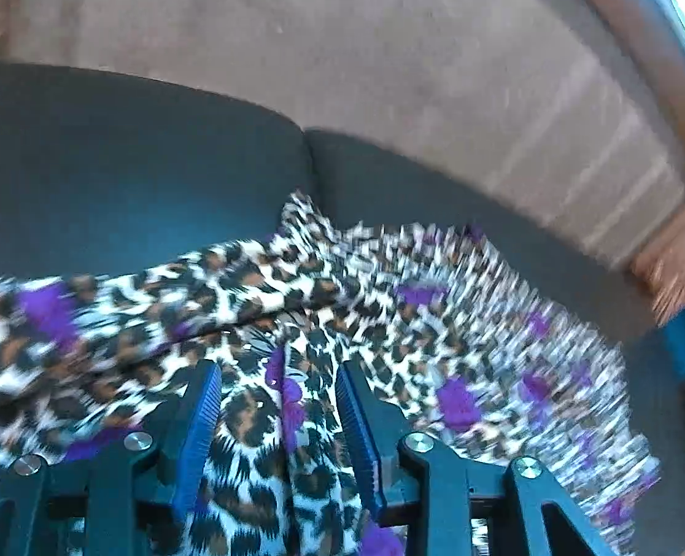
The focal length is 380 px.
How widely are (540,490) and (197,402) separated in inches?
3.31

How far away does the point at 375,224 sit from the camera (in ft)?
0.890

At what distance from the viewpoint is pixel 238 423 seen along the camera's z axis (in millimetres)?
127

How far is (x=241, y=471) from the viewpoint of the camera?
11.6cm

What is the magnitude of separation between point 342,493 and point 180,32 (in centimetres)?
47.5

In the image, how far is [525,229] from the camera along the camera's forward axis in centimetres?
42.9

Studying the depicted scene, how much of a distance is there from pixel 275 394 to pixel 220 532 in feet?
0.196

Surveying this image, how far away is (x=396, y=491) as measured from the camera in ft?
0.228

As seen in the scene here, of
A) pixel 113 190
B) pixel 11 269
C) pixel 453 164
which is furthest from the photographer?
pixel 453 164

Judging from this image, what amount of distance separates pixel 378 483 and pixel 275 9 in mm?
453

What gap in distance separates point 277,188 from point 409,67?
30.5 centimetres

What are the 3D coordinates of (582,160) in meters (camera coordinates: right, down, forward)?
(0.429, -0.192, 0.543)

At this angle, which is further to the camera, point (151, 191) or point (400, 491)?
point (151, 191)

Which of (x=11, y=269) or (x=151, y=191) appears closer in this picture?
(x=11, y=269)

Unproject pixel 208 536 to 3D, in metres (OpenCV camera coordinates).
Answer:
(-0.039, 0.085, 0.096)

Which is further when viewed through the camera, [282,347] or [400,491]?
[282,347]

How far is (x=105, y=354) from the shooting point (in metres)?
0.111

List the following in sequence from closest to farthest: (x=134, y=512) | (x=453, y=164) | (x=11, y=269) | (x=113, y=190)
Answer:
(x=134, y=512), (x=11, y=269), (x=113, y=190), (x=453, y=164)

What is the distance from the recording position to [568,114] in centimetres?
47.5

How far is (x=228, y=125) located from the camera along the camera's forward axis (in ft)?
0.841

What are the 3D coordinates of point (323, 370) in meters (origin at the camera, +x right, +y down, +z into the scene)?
(-0.008, 0.041, 0.164)

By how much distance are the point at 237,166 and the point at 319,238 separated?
0.245ft

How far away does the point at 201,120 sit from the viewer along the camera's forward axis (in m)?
0.246
